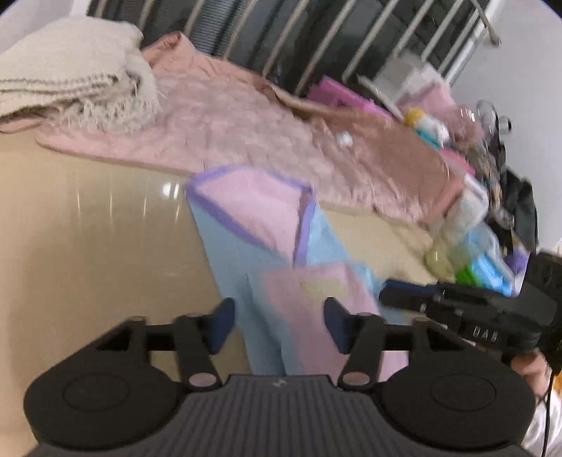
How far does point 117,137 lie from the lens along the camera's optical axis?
245 mm

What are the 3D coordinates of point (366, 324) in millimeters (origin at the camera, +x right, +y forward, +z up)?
(32, 91, -32)

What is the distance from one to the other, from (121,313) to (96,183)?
0.139 metres

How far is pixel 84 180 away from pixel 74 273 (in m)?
0.108

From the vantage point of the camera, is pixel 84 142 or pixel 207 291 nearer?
pixel 207 291

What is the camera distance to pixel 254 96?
23.32 inches

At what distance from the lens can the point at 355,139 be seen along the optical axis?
59.5 cm

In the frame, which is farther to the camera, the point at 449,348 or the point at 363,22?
the point at 363,22

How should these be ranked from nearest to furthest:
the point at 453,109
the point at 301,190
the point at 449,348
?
1. the point at 449,348
2. the point at 301,190
3. the point at 453,109

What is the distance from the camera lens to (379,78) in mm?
723

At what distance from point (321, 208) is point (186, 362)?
0.302 metres

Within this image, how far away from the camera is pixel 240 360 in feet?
0.502

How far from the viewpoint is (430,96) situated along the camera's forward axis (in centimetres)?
56.4

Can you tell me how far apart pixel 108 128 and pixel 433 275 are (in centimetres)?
49.1

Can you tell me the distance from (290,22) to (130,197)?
2.248 feet

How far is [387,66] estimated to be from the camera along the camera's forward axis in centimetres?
69.4

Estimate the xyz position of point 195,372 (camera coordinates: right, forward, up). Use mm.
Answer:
(-23, 62, -36)

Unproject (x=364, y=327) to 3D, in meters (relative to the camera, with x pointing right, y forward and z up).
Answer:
(0.030, 0.089, -0.032)

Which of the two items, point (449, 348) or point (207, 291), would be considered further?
point (207, 291)

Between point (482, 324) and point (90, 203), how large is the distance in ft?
1.086

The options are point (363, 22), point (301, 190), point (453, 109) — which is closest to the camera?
point (301, 190)

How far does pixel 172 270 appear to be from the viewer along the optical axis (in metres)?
0.181

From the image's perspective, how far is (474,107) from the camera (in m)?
0.790
